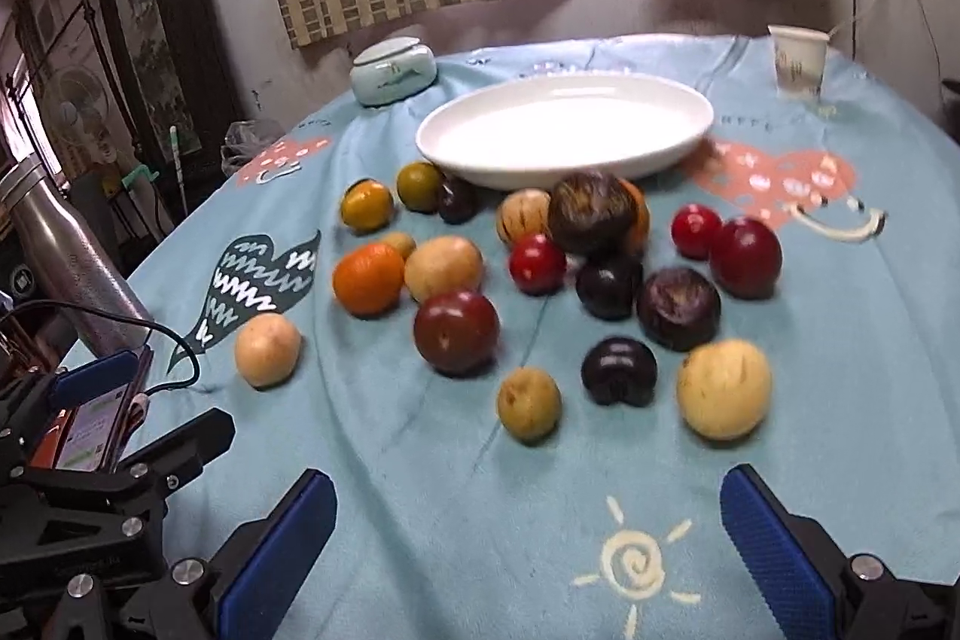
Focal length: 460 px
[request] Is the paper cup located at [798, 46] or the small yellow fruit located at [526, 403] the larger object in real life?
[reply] the paper cup
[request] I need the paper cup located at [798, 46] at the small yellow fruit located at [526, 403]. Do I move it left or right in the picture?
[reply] left
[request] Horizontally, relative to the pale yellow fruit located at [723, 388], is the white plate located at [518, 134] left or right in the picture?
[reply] left
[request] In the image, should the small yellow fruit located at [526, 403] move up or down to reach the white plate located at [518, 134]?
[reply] up
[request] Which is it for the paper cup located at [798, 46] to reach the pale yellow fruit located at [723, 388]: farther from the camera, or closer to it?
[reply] closer
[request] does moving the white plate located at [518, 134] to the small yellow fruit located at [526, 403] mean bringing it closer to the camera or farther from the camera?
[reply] closer
